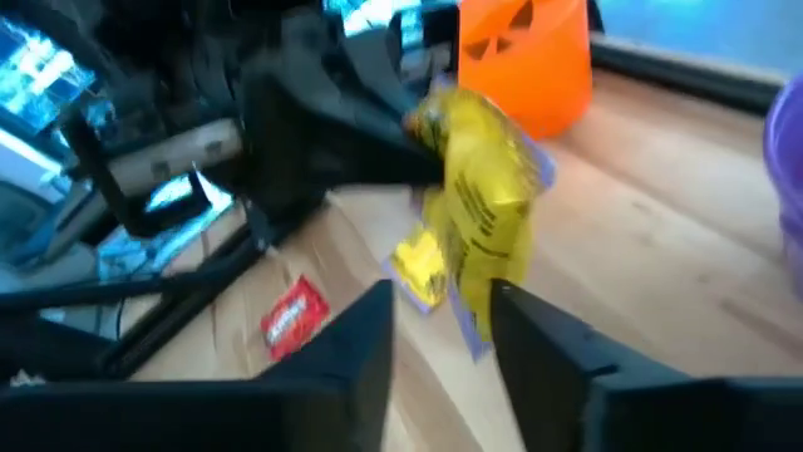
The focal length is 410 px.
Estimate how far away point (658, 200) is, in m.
0.32
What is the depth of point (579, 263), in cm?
32.1
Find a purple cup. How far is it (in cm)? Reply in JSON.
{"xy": [776, 157], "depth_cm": 17.8}
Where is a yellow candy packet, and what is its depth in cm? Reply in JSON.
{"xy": [499, 171], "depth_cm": 10.4}
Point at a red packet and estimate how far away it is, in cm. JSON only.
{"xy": [294, 319], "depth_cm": 43.7}
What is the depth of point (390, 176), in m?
0.15
